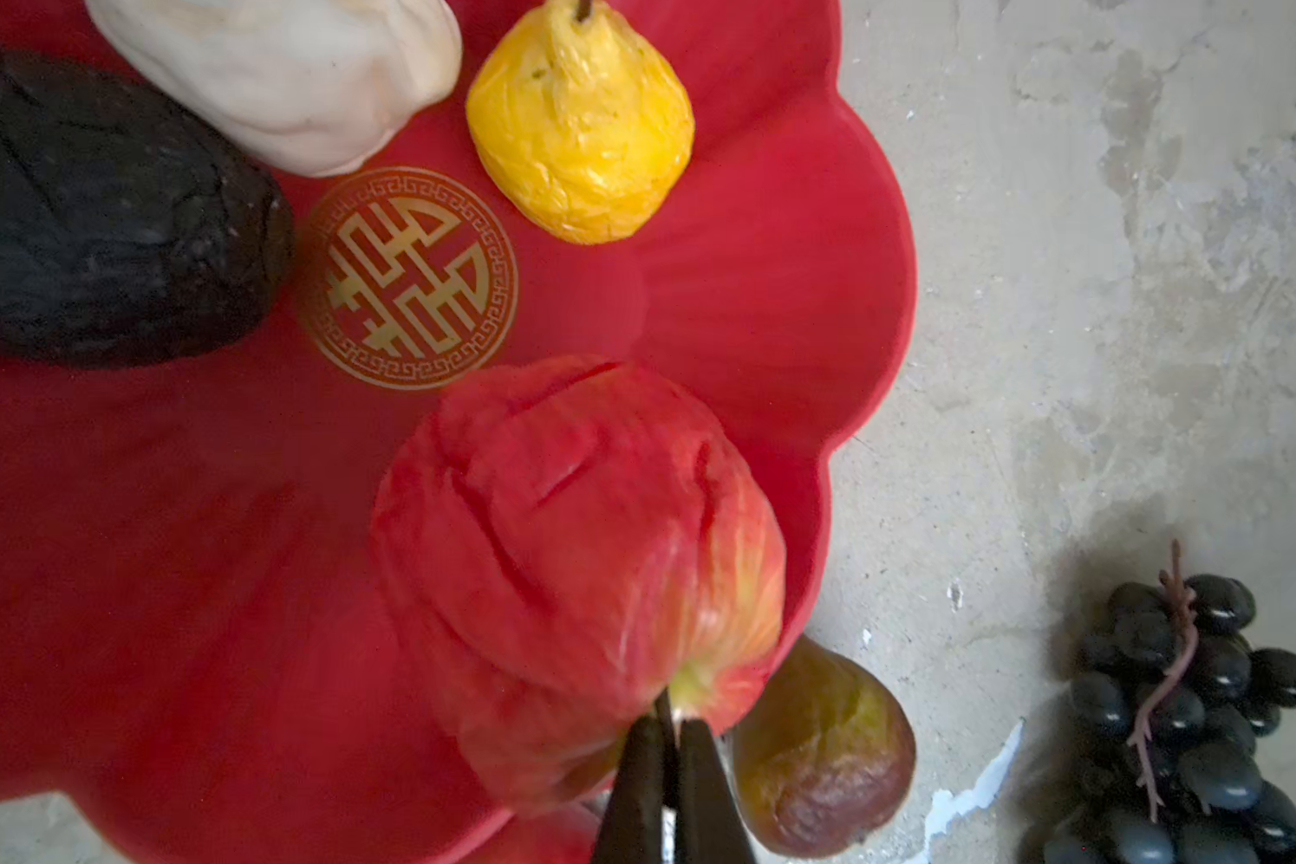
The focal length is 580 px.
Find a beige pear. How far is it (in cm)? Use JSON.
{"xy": [262, 29], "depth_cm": 10.9}
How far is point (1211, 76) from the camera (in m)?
0.254
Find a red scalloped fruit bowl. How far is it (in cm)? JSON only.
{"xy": [108, 542], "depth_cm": 13.1}
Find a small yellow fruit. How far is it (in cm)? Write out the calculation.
Position in the image: (582, 118)
Edges: (507, 196), (655, 48)
Size in pixels = sqrt((655 - 507)^2 + (196 - 48)^2) = 209 px
True size ≈ 4.8 cm
Distance = focal length * true size / size in pixels = 580 * 4.8 / 209 = 13.3 cm
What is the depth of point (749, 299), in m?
0.171
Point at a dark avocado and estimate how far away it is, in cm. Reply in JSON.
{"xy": [36, 209], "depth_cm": 10.2}
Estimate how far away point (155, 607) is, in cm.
12.9
